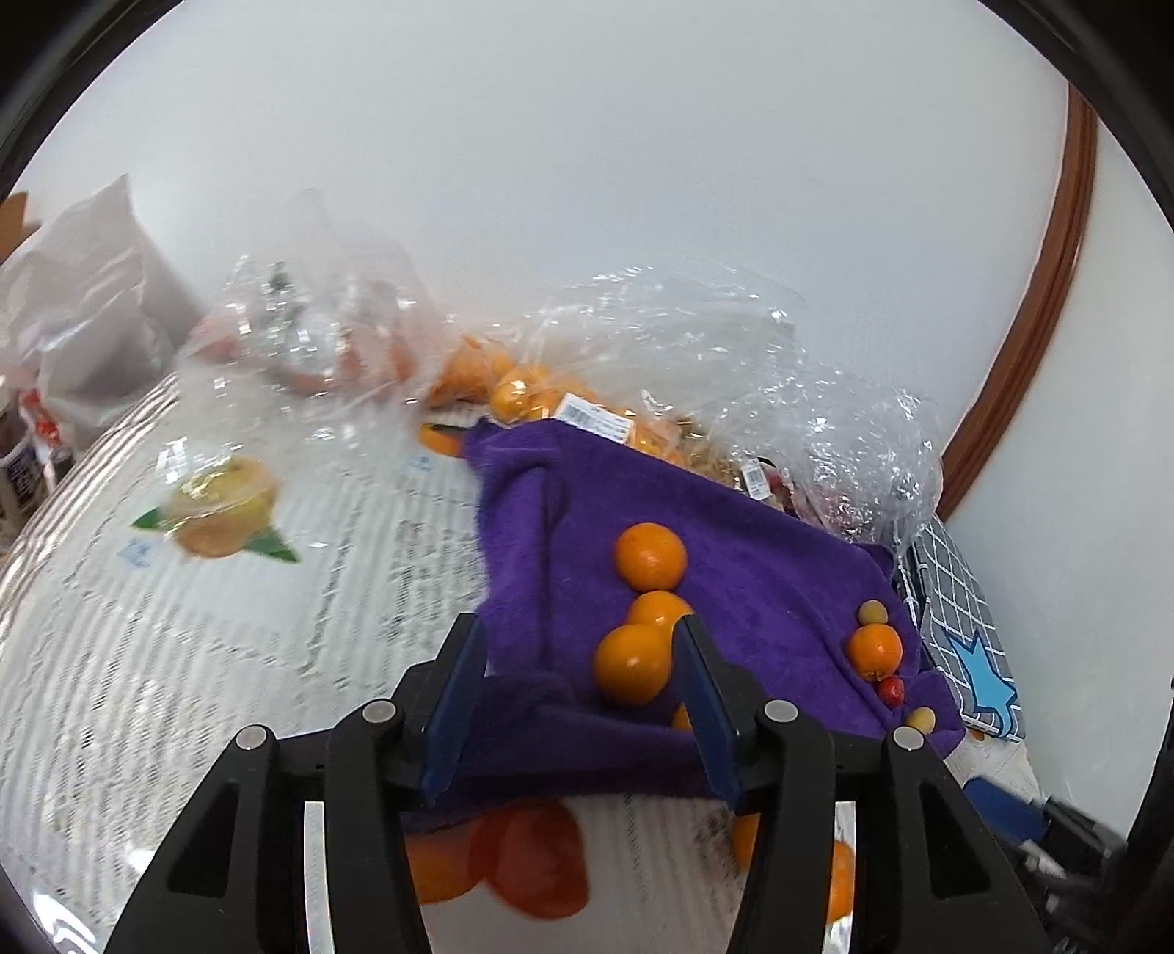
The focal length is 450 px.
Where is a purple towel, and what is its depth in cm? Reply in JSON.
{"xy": [776, 591], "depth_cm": 30.7}
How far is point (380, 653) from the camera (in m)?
0.157
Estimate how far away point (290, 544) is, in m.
0.173
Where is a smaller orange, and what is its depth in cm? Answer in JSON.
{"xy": [874, 650], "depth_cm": 24.9}
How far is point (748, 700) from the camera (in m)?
0.082
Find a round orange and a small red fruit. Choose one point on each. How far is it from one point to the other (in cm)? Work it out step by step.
Round orange: at (650, 555), depth ≈ 23.5 cm
Small red fruit: at (890, 690), depth ≈ 24.1 cm
Gap in the image plane ≈ 20.6 cm
Depth gap = 24.1 - 23.5 = 0.6 cm
Distance = sqrt(gap in the image plane^2 + depth gap^2) = sqrt(20.6^2 + 0.6^2) = 20.6 cm
